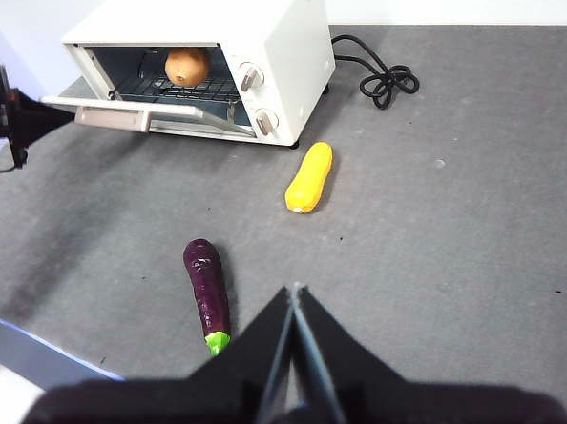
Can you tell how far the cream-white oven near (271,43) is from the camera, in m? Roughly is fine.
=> 0.55m
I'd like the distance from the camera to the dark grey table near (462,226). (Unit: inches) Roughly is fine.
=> 21in
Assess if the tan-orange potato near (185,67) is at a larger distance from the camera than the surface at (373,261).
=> yes
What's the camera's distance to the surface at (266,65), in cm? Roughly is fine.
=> 56cm
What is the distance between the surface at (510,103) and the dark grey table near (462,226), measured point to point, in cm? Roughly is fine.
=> 25cm
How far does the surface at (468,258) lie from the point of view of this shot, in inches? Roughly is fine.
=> 20in
